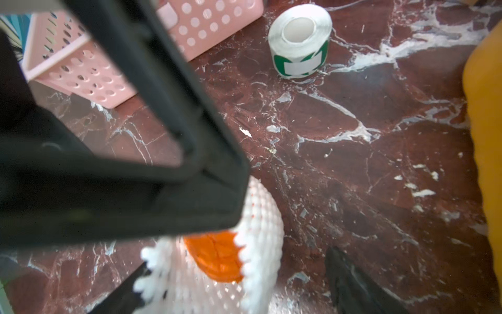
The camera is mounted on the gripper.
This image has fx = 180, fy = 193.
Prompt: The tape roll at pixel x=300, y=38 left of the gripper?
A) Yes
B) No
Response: B)

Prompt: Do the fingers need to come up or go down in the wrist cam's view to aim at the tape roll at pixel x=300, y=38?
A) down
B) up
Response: B)

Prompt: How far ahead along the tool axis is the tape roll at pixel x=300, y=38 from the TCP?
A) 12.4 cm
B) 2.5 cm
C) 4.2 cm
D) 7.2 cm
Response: A)

